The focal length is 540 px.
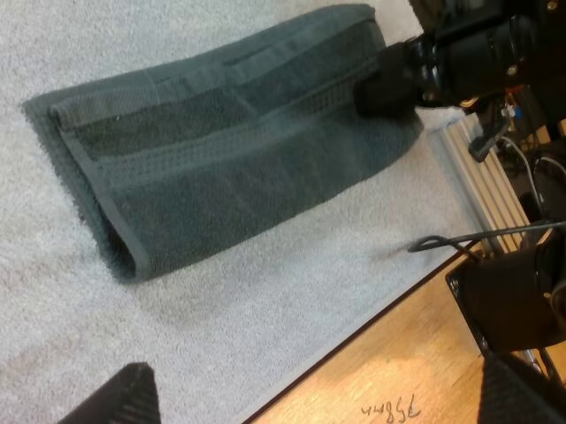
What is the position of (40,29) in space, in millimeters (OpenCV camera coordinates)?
(-154, -116, 328)

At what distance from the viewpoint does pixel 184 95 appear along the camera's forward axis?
1.219ft

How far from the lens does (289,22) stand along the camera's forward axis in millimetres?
436

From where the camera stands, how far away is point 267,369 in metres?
0.35

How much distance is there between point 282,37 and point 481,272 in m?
0.25

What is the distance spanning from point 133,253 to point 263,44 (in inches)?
7.69

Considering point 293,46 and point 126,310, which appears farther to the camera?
point 293,46

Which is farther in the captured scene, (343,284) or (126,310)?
(343,284)

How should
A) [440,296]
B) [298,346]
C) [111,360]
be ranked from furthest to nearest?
[440,296], [298,346], [111,360]

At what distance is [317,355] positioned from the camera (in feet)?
1.23

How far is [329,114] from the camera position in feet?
1.42

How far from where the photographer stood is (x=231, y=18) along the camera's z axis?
0.42 metres

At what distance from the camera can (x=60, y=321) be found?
0.948ft

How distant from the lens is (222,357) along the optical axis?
1.097 feet

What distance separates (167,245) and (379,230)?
7.32 inches

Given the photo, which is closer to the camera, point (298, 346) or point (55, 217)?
point (55, 217)

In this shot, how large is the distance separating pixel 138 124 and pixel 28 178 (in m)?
0.08

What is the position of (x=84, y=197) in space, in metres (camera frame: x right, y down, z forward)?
(-0.122, -0.014, 0.313)

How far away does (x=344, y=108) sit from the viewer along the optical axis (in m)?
0.44

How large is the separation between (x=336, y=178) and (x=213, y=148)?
0.10 meters

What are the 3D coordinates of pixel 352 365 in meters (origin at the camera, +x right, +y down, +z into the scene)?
(0.041, 0.103, 0.386)

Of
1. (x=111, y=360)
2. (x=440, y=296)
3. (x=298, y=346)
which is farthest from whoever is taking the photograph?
(x=440, y=296)

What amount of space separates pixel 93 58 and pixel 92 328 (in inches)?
6.64
